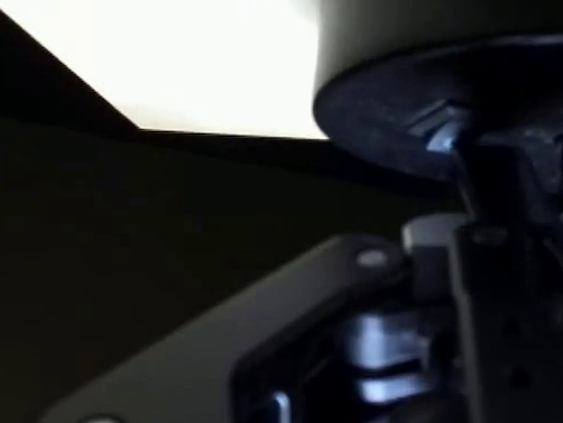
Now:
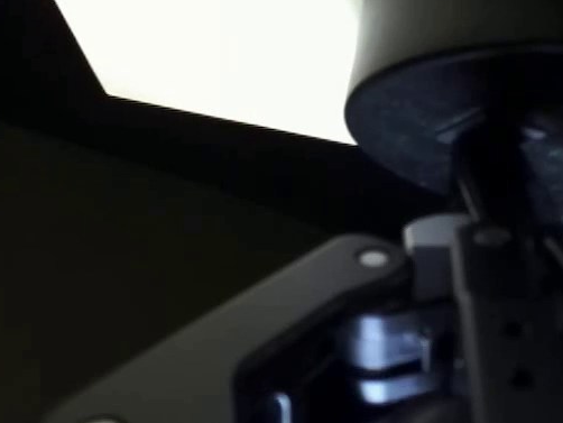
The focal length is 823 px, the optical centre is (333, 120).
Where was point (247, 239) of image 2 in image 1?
[357, 221]
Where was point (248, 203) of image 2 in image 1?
[354, 185]
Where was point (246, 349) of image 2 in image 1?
on the gripper
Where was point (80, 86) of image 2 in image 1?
hidden
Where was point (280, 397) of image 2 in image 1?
on the gripper
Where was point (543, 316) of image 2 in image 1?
on the gripper
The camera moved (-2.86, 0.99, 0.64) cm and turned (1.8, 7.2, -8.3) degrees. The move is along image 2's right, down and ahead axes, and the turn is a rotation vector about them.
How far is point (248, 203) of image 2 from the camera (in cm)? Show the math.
Match in image 1: (354, 185)
Lens distortion: small
With the camera's turn undone = (354, 185) rotated by (-1.8, -7.2, 8.3) degrees = (239, 206)
Disparity in x = 239 - 248 = -9 px, too small to triangulate
Estimated depth: about 241.5 cm
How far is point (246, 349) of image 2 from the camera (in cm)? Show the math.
Match in image 1: it moves with the camera, so can't triangulate
Estimated depth: about 9.7 cm
